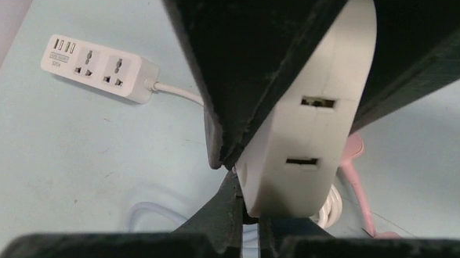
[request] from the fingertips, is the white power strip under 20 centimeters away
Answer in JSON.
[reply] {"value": false}
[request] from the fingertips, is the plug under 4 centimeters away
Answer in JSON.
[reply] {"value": false}
